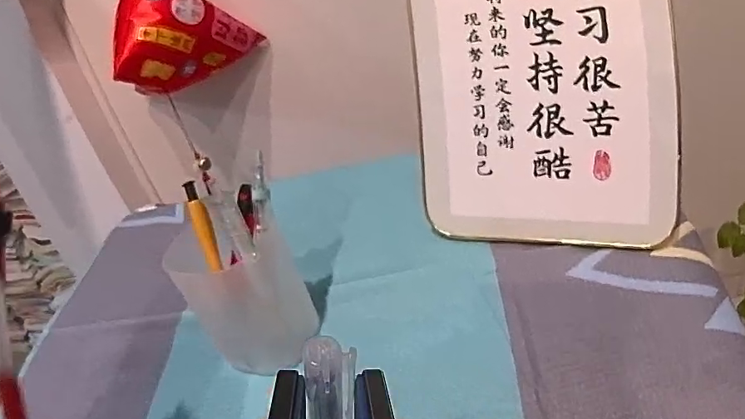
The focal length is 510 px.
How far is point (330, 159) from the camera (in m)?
0.759
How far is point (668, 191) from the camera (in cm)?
28.9
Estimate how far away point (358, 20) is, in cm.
61.5
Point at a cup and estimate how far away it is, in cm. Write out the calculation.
Position in the image: (255, 309)
Opposite edges: (201, 323), (294, 263)
Apparent span = √((294 − 201)² + (323 − 263)²) = 111 px
Real span ≈ 7.0 cm
Depth = focal length × real span / apparent span = 510 × 7.0 / 111 = 32.2 cm
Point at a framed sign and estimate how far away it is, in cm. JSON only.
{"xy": [541, 24], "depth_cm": 30.4}
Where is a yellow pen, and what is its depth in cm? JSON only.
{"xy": [209, 238], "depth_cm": 32.7}
